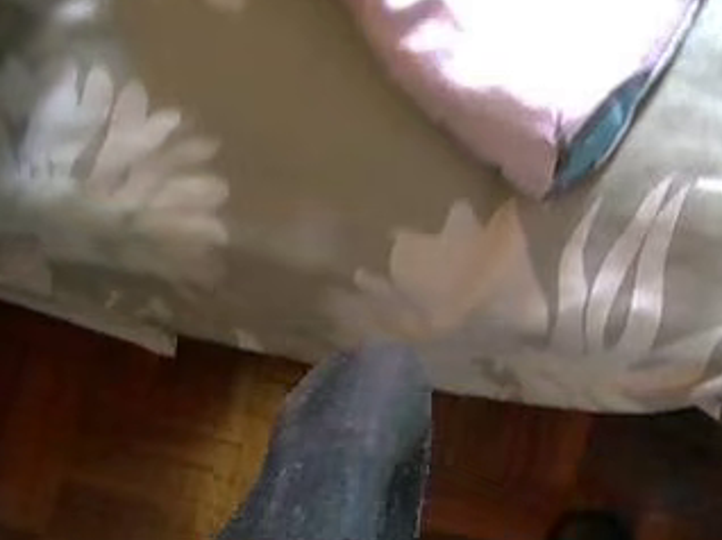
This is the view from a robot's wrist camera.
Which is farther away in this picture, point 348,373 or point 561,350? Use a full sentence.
Of point 348,373 and point 561,350, the camera is farther from point 561,350.
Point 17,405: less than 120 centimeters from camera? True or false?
true
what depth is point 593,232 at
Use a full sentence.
The distance between the lens and point 593,232 is 26.5 centimeters.
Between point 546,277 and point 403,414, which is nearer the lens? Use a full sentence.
In the comparison between point 403,414 and point 546,277, the closer to the camera is point 403,414.
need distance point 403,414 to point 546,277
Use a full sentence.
The segment joining point 403,414 and point 546,277 has a length of 19.9 centimeters.
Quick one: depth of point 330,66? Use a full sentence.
Point 330,66 appears at a camera distance of 27.0 centimeters.
